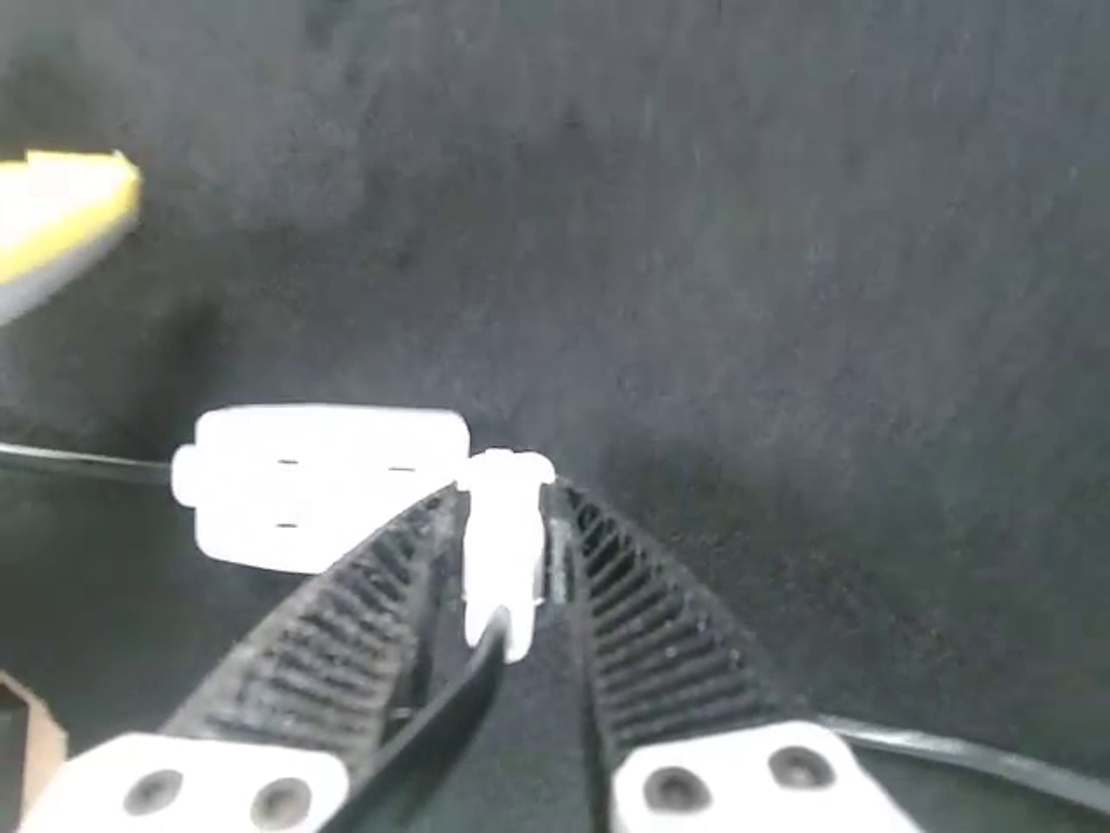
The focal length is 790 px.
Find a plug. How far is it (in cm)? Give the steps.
Position in the image: (503, 530)
Opposite edges: (464, 551), (544, 560)
Apparent size = √((544 - 464)² + (560 - 551)²) = 81 px
Physical size ≈ 1.2 cm
Depth = focal length · physical size / apparent size = 790 · 1.2 / 81 = 11.7 cm
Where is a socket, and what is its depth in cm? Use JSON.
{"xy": [321, 483], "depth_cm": 14.4}
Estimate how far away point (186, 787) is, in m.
0.073
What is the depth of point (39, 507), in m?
0.168
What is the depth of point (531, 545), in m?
0.122
